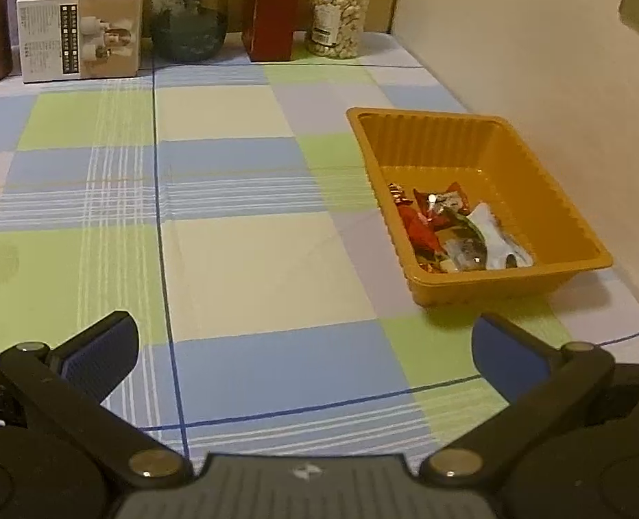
Need depth of the red carton seen at x=272, y=12 from the camera. (in cm)
Answer:
70.9 cm, roughly.
What's the z-distance of the nut jar seen at x=337, y=16 from the camera? (in cm)
Answer:
It's 75.8 cm away.
Estimate the distance that separates the red carton seen at x=272, y=12 and the spot at x=159, y=335. (in cm)
Answer:
They're about 53.9 cm apart.
So how far away from us is the orange plastic tray seen at x=560, y=197 in this picture? (in cm)
Answer:
49.1 cm.
What's the depth to the white box seen at x=80, y=29? (in cm)
Answer:
Roughly 61.2 cm.
So how far away from us is the spot at x=422, y=1 in this picture? (in cm)
Answer:
Approximately 81.0 cm.
Please report the distance between the lens and the spot at x=492, y=199. (in cm)
Answer:
The camera is 57.9 cm from the spot at x=492, y=199.
Give me the depth of the spot at x=419, y=156. (in cm)
Answer:
About 59.9 cm from the camera.
